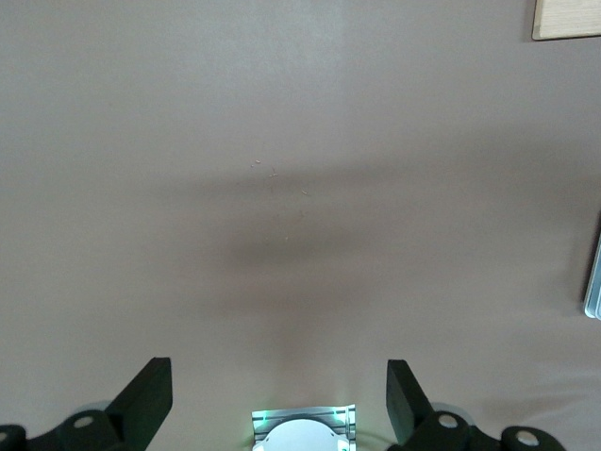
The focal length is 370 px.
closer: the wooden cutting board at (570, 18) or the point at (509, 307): the wooden cutting board at (570, 18)
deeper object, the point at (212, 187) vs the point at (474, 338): the point at (474, 338)
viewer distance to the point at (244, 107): 49.8 centimeters
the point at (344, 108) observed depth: 50.3 centimeters
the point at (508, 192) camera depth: 55.2 centimeters
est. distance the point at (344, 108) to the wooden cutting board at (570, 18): 31.1 centimeters
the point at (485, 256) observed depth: 58.8 centimeters
